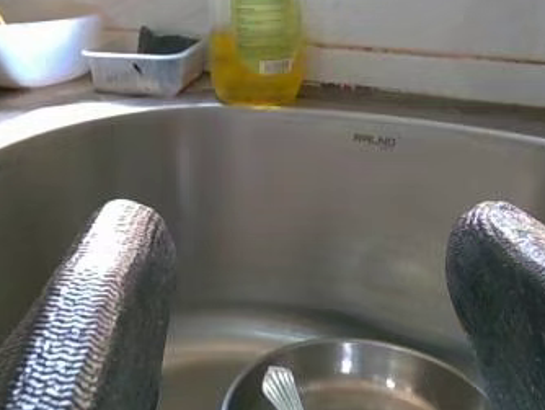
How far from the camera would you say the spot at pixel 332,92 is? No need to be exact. 0.51 m.
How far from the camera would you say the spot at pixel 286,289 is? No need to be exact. 0.52 m.
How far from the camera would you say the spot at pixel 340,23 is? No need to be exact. 0.51 m.
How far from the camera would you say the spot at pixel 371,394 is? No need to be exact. 0.46 m.
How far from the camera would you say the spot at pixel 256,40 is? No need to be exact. 0.46 m.
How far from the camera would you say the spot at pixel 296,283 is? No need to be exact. 0.52 m.
